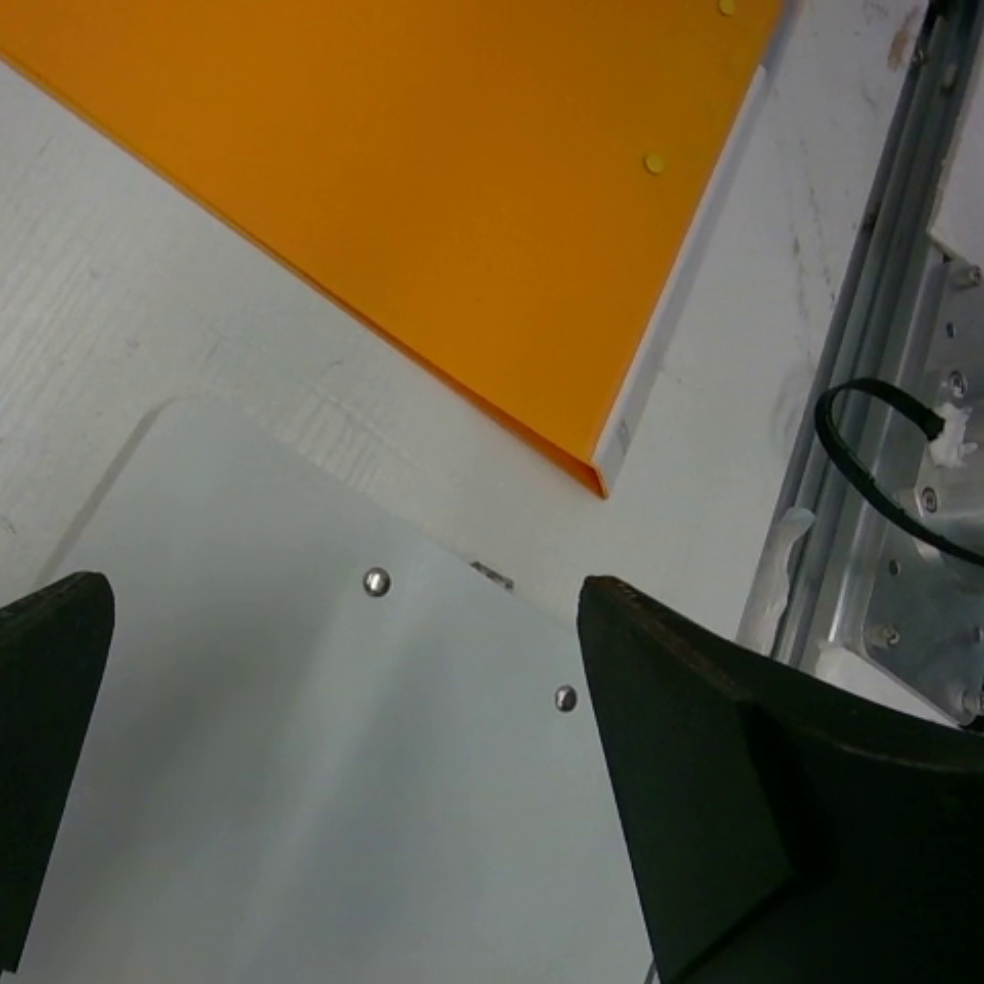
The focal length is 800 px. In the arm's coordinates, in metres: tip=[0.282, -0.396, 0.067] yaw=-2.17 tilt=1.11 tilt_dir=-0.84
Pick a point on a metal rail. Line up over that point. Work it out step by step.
Metal rail: pixel (884, 308)
Where the gripper would land: (245, 603)
Gap right in the image ≈ 0.288 m
Gap up in the image ≈ 0.133 m
Image right, in the arm's axes = (cos(yaw), sin(yaw)) = (cos(-2.17), sin(-2.17)) = (-0.564, -0.826)
Image up, in the arm's axes = (-sin(yaw), cos(yaw)) = (0.826, -0.564)
Move = gap right × image right + gap up × image up = 0.288 × (-0.564, -0.826) + 0.133 × (0.826, -0.564) = (-0.053, -0.313) m
Target = tip + move = (0.282, -0.396) + (-0.053, -0.313) = (0.229, -0.709) m
Distance to move = √((-0.053)² + (-0.313)²) = 0.317 m
Lined up already (within 0.02 m)? 0.317 ≥ 0.02, so no
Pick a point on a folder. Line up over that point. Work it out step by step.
Folder: pixel (329, 821)
Where the gripper would land: (245, 603)
Gap right in the image ≈ 0.024 m
Gap up in the image ≈ -0.056 m
Image right, in the arm's axes = (cos(yaw), sin(yaw)) = (cos(-2.17), sin(-2.17)) = (-0.564, -0.826)
Image up, in the arm's axes = (-sin(yaw), cos(yaw)) = (0.826, -0.564)
Move = gap right × image right + gap up × image up = 0.024 × (-0.564, -0.826) + (-0.056) × (0.826, -0.564) = (-0.060, 0.012) m
Target = tip + move = (0.282, -0.396) + (-0.060, 0.012) = (0.222, -0.384) m
Distance to move = √((-0.060)² + 0.012²) = 0.061 m
Lined up already (within 0.02 m)? 0.061 ≥ 0.02, so no
